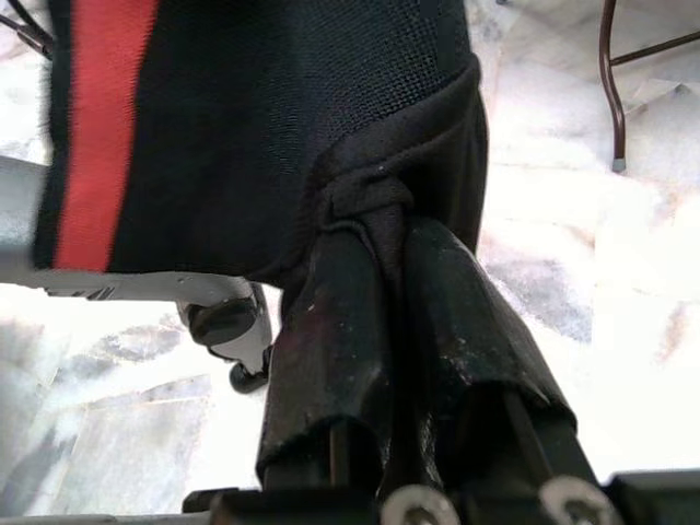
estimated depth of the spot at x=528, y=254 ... 0.90 m
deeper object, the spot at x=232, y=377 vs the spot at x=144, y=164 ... The spot at x=232, y=377
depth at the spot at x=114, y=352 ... 0.90 m
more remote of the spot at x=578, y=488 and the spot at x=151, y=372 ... The spot at x=151, y=372
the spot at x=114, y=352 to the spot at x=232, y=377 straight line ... 0.28 m
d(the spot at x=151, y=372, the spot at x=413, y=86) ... 0.93 m
